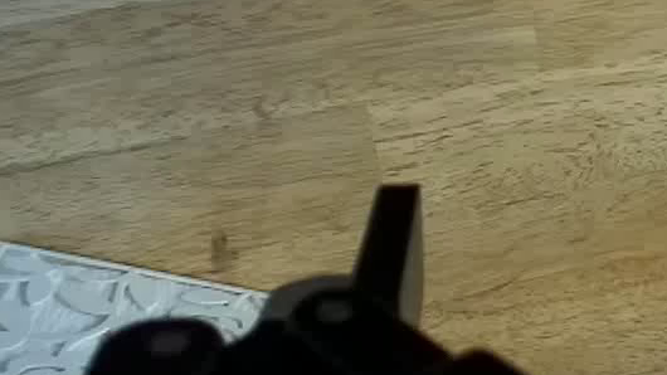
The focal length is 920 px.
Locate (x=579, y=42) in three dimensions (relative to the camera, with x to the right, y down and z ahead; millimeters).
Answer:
(112, -66, 408)

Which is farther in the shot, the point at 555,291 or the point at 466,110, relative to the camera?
the point at 555,291

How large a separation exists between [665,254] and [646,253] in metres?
0.01

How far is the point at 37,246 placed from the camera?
18.81 inches

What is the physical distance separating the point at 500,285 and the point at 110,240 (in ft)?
0.63

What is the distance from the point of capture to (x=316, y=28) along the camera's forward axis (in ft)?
1.35

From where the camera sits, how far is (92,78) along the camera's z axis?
43.2 centimetres

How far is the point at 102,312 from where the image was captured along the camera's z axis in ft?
1.47

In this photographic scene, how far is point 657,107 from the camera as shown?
423 mm

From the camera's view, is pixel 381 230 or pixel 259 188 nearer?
pixel 381 230

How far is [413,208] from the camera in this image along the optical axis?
0.15 metres

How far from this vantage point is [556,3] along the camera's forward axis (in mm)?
400

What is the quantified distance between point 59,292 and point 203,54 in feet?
0.42

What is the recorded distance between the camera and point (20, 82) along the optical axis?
43.5 centimetres

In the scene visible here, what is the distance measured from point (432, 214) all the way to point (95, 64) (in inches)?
6.67

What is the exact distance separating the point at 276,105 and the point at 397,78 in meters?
0.06

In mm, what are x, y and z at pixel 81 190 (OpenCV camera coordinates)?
(-115, 0, 461)

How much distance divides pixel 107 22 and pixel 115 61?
0.02 meters

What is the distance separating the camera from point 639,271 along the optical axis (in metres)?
0.47

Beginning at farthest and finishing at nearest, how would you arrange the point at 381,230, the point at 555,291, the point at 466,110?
1. the point at 555,291
2. the point at 466,110
3. the point at 381,230

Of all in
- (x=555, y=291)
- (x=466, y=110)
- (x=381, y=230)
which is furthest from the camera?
(x=555, y=291)

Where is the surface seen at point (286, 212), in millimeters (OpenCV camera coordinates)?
(-21, 11, 461)
